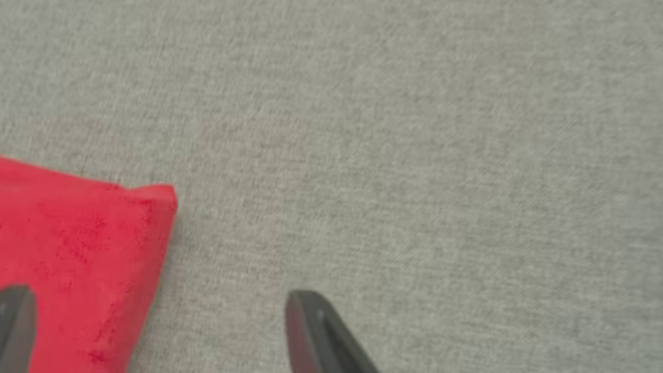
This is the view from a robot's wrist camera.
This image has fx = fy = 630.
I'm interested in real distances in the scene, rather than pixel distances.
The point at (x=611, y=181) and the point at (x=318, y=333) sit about 169 mm from each other.
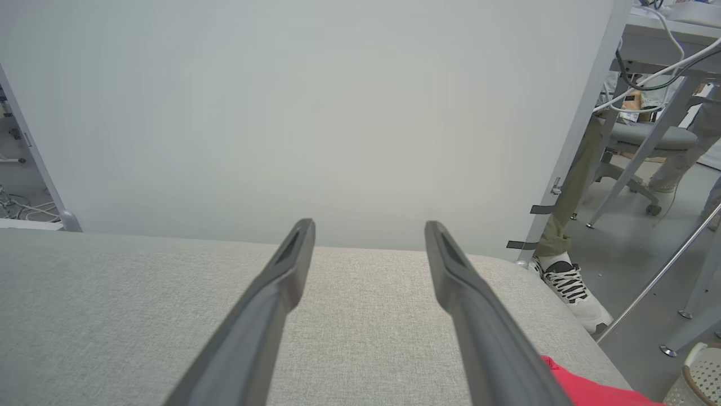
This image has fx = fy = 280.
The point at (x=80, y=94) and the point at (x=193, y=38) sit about 310 mm from each other.
